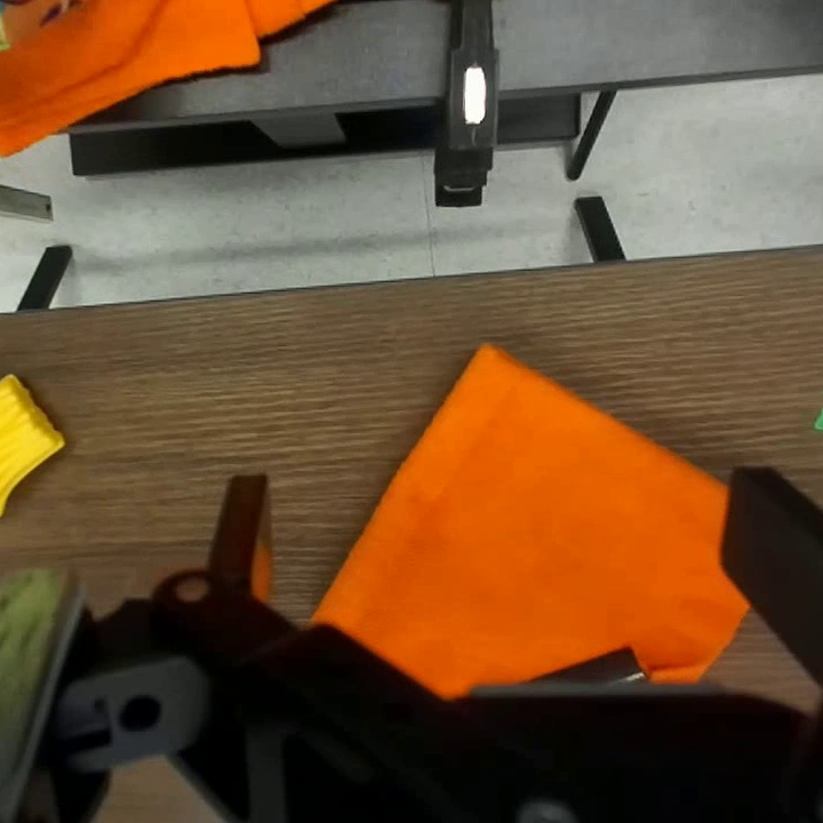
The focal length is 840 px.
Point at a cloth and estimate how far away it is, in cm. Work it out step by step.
Position in the image: (534, 526)
Opposite edges: (394, 477), (709, 667)
Size in the image = √((709 − 394)² + (667 − 477)²) = 368 px
Real size ≈ 15.1 cm
Distance from the camera = focal length × real size / size in the image = 840 × 15.1 / 368 = 34.5 cm
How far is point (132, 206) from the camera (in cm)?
106.3
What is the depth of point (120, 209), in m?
1.065
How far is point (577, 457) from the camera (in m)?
0.340
